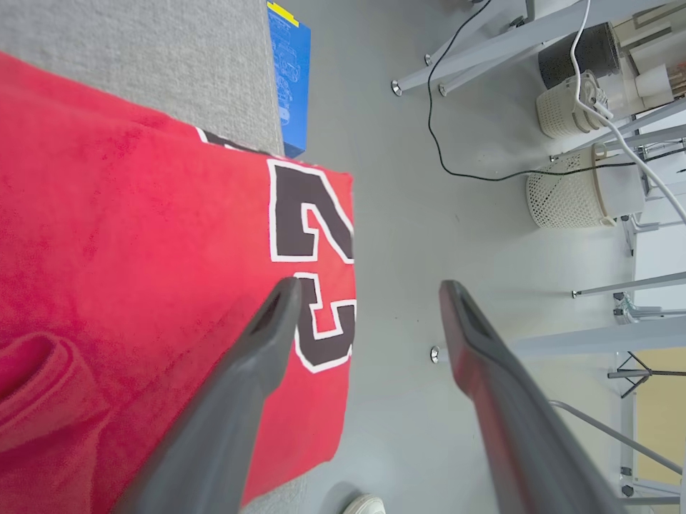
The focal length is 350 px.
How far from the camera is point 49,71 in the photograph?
122 mm

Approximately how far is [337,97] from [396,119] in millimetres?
214

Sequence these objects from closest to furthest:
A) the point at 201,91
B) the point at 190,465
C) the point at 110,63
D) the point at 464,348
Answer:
the point at 190,465, the point at 464,348, the point at 110,63, the point at 201,91

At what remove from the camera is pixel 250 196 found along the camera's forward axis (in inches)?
6.63

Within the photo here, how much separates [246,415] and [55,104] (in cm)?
12.7

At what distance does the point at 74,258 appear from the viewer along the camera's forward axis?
12.1 cm

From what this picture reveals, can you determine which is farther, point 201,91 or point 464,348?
point 201,91

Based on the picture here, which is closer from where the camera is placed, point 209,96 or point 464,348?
point 464,348

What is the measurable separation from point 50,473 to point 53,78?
133 millimetres

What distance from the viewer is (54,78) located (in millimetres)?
121

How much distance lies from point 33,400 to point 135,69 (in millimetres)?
130

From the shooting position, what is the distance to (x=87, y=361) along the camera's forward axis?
0.122 m

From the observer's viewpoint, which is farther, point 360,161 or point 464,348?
point 360,161

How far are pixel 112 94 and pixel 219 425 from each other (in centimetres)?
13.9

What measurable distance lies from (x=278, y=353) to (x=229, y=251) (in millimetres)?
85

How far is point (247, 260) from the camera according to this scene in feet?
0.543

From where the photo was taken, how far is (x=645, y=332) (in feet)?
1.899

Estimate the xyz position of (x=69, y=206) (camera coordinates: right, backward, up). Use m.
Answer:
(-0.094, -0.121, 0.017)

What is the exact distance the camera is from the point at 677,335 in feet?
1.756

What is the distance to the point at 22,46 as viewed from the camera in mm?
117

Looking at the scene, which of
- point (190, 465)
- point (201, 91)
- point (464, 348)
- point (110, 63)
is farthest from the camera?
point (201, 91)

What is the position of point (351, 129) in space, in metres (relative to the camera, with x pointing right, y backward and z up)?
(0.022, -0.838, 0.307)

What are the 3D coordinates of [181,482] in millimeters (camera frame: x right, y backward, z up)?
(-25, -55, -36)
